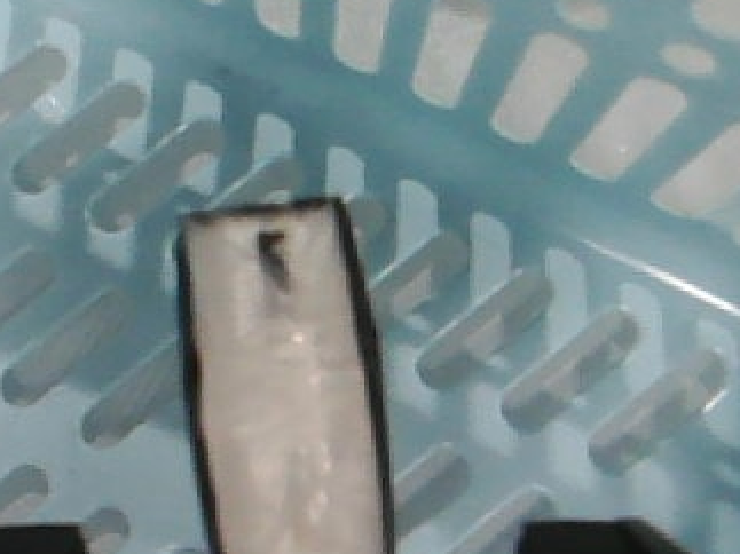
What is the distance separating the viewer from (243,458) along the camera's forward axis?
0.486 feet

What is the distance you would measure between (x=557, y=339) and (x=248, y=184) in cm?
8.3

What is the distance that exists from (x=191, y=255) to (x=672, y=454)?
0.505 feet

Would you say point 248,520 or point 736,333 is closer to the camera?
point 248,520

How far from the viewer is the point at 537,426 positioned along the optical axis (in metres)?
0.27

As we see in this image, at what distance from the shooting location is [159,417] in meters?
0.26

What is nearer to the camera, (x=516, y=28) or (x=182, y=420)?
(x=516, y=28)

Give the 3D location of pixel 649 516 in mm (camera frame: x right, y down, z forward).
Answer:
(64, 55, 265)

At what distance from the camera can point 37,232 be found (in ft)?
0.88

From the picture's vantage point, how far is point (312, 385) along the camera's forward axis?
0.15m

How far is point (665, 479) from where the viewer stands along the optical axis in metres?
0.27

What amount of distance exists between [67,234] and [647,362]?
0.463ft

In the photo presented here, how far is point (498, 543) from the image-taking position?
10.33 inches

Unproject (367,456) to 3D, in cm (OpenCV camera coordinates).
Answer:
(0.0, 2.4, 14.9)

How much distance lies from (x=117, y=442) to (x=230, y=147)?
0.08m

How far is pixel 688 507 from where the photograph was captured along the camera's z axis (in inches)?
10.48

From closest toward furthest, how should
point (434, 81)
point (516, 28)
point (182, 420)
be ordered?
point (516, 28) → point (434, 81) → point (182, 420)

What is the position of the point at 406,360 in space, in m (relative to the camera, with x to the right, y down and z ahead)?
(0.009, 0.020, 0.268)

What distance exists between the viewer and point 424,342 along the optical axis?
0.27 meters

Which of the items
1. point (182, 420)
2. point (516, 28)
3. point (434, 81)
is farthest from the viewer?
point (182, 420)

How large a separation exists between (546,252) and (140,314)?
0.10 meters

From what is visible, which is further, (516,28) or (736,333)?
(736,333)

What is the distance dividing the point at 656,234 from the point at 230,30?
0.11 m
